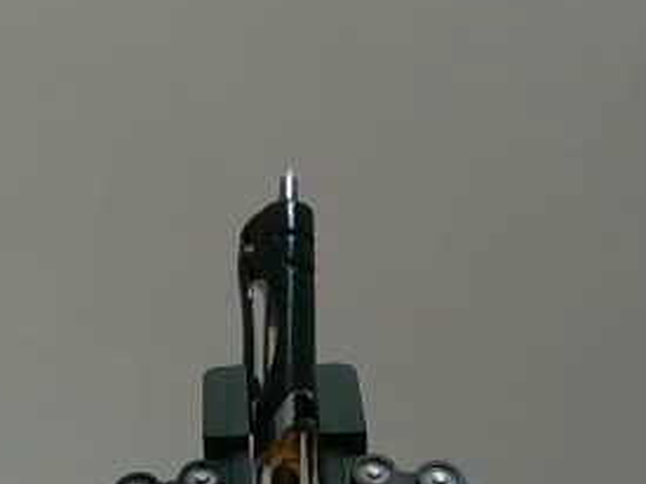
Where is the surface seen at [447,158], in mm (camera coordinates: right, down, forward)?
(39, -27, 293)

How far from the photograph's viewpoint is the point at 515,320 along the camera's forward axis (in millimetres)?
291

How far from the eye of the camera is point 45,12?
333mm

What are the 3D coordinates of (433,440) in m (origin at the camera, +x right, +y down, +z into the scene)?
(0.034, 0.061, 0.301)

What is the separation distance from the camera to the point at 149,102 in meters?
0.322

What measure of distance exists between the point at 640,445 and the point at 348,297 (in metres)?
0.095

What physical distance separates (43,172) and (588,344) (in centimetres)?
19.7

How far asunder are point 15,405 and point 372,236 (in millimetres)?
153

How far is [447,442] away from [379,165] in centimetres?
8.9

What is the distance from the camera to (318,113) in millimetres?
304

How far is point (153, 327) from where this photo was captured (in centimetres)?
32.9

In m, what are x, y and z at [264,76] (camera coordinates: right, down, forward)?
(-0.020, -0.056, 0.309)

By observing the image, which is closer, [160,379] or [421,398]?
[421,398]

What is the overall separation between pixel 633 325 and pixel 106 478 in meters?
0.188

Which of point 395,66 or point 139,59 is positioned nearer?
point 395,66

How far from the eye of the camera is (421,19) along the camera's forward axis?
29.1 centimetres

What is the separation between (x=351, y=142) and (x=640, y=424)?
119mm

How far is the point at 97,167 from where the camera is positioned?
331 millimetres

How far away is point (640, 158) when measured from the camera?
0.276 metres

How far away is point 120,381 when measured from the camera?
1.099 feet
